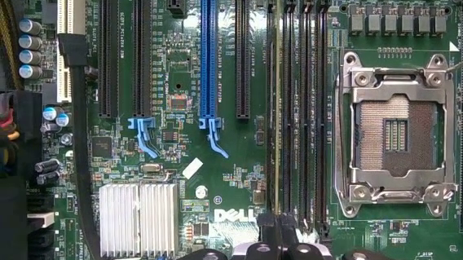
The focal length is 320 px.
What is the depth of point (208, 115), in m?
0.19
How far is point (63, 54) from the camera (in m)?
0.17
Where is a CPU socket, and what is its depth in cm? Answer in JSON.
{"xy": [394, 112], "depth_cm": 19.8}
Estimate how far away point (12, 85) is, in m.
0.19
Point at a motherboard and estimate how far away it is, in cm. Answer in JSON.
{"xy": [272, 55], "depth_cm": 19.6}
